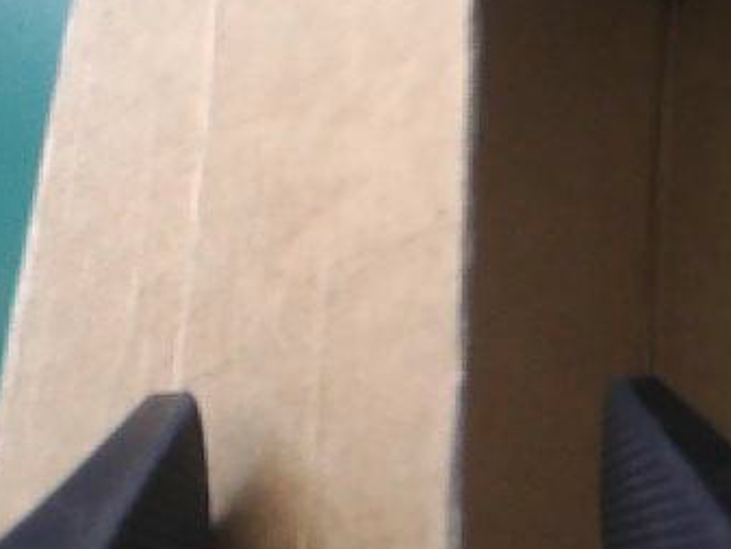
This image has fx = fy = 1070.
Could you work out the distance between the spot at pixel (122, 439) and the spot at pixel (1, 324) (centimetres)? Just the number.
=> 37.0
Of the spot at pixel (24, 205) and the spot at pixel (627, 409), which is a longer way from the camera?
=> spot at pixel (24, 205)
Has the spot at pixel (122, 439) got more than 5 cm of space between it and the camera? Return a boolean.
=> true
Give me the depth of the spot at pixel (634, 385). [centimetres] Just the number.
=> 11.4
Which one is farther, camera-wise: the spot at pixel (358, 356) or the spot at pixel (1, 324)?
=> spot at pixel (1, 324)
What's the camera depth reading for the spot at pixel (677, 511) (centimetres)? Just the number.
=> 9.4
